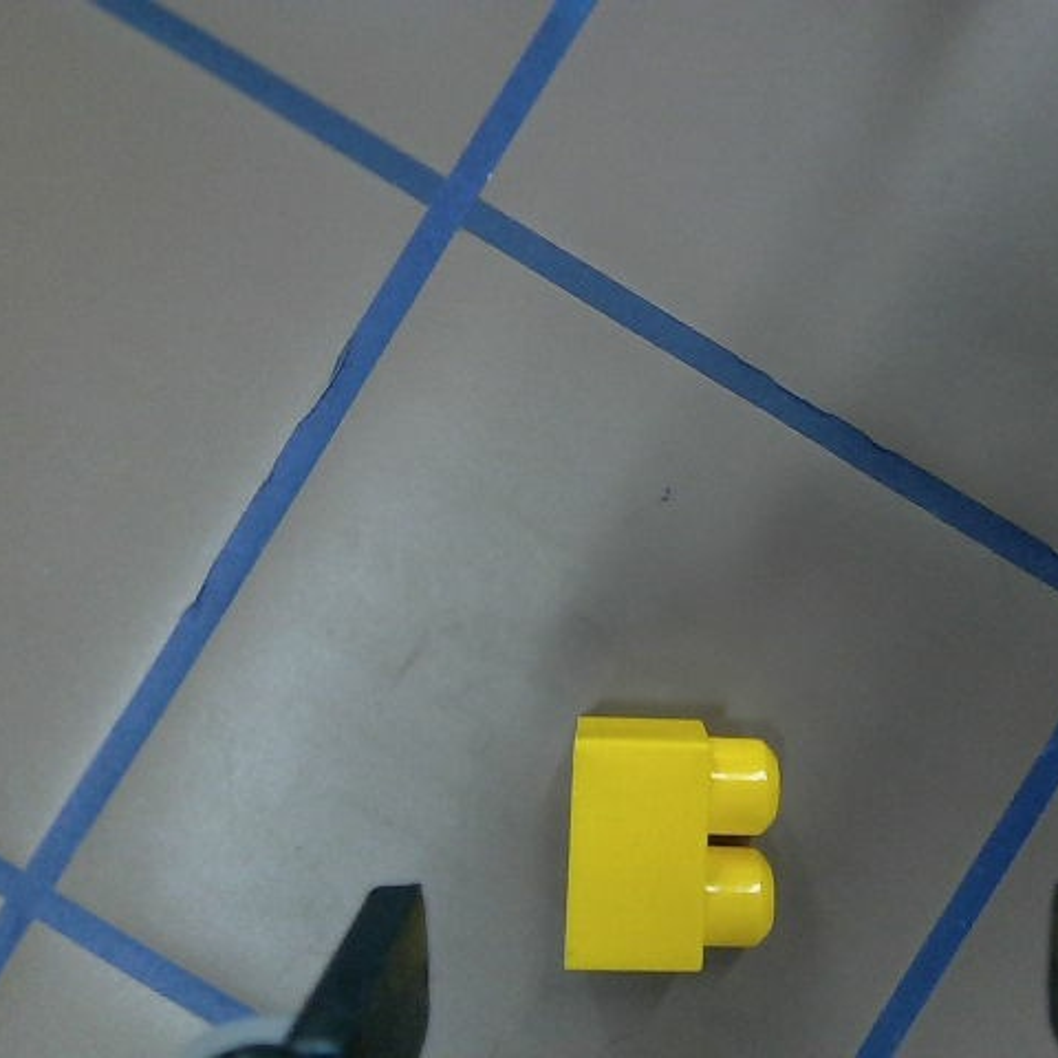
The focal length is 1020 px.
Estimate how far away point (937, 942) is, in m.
0.310
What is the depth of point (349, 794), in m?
0.302
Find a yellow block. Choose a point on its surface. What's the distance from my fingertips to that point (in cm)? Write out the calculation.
Where the fingertips would meet: pixel (746, 899), depth ~ 16.0 cm
Yellow block: pixel (657, 893), depth ~ 27.5 cm
Forward = object depth - fingertip depth = 27.5 - 16.0 = 11.5 cm
Right of the fingertips ~ -1.5 cm
Down from the fingertips ~ 4.0 cm
Total distance = sqrt(forward**2 + right**2 + down**2) = sqrt(11.5**2 + (-1.5)**2 + 4.0**2) = 12.3 cm
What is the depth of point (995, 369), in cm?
30.6
